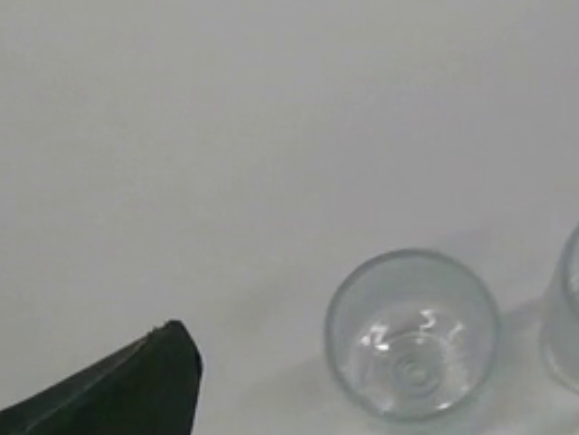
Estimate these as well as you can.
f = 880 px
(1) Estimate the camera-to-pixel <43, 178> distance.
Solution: 510 mm
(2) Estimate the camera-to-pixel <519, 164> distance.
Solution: 470 mm
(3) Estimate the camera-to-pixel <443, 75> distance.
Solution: 496 mm
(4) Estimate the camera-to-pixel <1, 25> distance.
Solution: 551 mm
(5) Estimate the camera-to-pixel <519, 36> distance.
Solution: 498 mm
